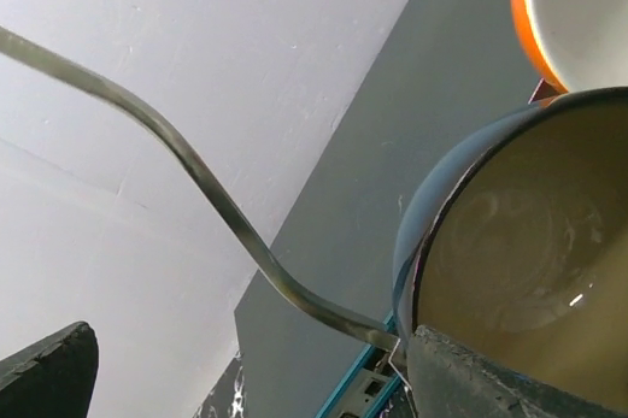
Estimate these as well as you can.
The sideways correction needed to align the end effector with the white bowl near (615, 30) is 15.5 cm to the right.
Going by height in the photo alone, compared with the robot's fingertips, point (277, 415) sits lower.
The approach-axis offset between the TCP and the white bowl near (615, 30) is 13.9 cm.
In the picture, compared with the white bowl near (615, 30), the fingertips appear lower.
